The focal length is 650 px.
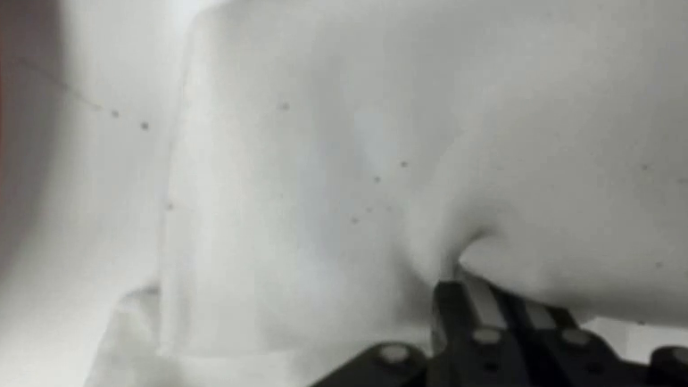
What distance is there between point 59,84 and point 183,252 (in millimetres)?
46

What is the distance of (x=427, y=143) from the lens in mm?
145

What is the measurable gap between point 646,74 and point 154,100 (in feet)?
0.35

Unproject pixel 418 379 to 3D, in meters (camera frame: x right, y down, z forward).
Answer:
(0.013, 0.033, 0.114)

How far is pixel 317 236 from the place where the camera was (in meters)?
0.15

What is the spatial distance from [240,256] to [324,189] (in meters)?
0.03

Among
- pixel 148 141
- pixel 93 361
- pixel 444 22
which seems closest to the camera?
pixel 444 22

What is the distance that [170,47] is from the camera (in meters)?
0.14

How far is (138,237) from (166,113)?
0.04 metres

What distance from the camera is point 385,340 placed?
0.543ft

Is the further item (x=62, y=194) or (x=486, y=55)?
(x=62, y=194)

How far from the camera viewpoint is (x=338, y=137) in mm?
146

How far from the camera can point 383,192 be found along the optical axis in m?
0.15

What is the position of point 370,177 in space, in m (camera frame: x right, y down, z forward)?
(0.006, -0.003, 0.149)

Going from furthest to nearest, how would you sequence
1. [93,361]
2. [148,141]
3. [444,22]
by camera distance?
[93,361], [148,141], [444,22]

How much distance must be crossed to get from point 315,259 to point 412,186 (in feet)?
0.10

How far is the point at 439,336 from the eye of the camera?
0.464ft

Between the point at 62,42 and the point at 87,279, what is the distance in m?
0.06

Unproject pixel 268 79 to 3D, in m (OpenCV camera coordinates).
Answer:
(-0.016, -0.024, 0.141)

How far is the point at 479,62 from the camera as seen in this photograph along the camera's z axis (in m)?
0.14

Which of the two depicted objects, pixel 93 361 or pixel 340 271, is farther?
pixel 93 361

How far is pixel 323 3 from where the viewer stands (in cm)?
13.5

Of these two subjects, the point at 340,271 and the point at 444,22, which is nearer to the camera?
the point at 444,22
